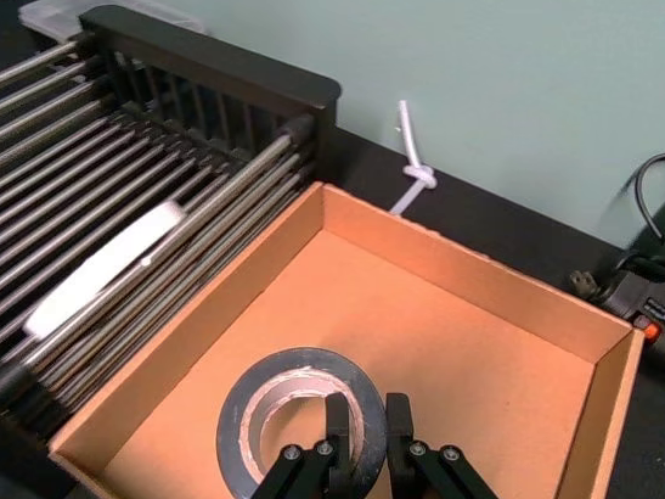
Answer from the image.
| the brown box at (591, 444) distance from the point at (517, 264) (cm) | 13.0 |
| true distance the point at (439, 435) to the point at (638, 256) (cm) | 15.1 |
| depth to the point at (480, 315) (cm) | 28.5 |
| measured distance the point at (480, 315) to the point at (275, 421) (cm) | 13.5 |
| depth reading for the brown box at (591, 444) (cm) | 20.8 |
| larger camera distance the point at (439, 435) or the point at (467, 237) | point at (467, 237) |
